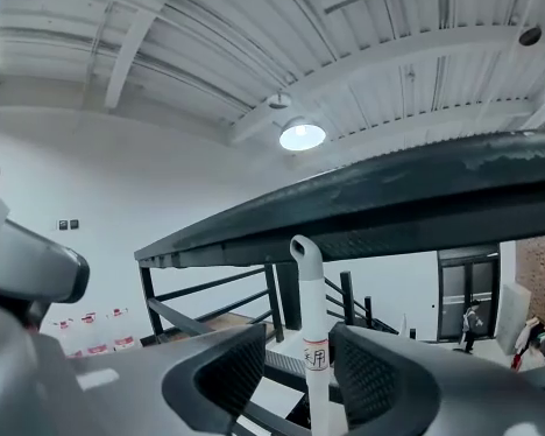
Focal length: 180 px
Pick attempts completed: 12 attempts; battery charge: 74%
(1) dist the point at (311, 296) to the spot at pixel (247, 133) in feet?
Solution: ~9.9 feet
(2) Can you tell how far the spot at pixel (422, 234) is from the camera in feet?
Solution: ~0.3 feet
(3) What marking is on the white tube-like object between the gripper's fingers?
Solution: Red lines and dark Chinese characters
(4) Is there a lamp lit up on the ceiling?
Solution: Yes, a ceiling lamp is lit.
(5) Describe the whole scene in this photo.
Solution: A gripper with dark, textured fingers is around a white tube-like object with a bent top, in a room with white walls and exposed ceiling beams. A large dark surface edge stretches across the view, with dark railings below it. A person stands near a dark-framed door in the background on the right.
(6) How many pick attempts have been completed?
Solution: 12 pick attempts have been completed.
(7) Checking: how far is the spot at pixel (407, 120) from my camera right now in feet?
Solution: ~8.7 feet
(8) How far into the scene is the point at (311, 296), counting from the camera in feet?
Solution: ~0.4 feet
